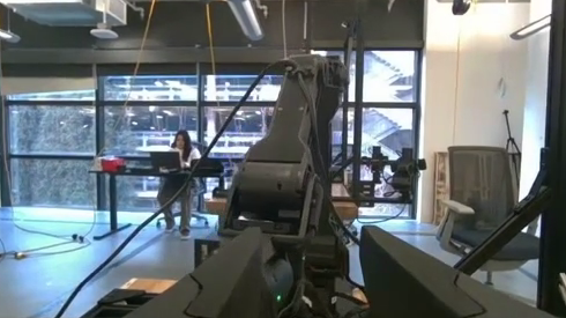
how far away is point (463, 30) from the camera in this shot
Approximately 411.2 centimeters.

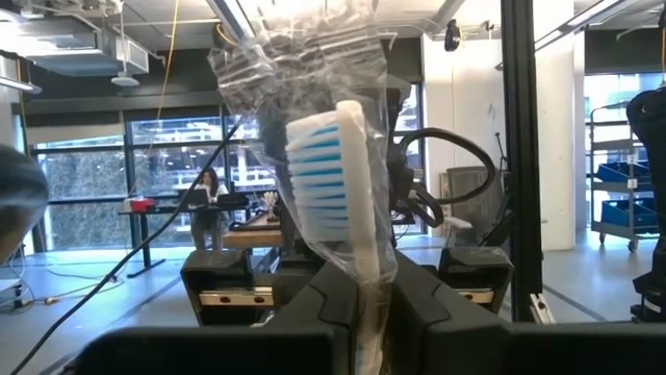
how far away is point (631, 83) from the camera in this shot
Approximately 404.4 centimeters.

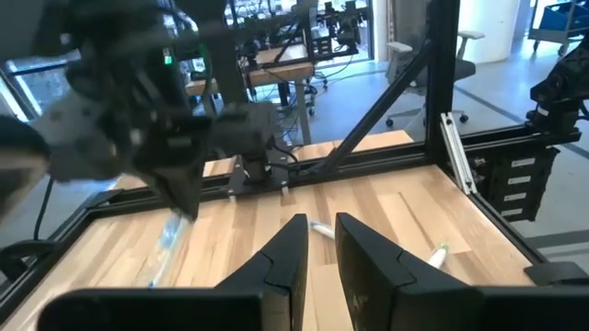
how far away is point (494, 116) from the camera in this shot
Approximately 255.5 centimeters.

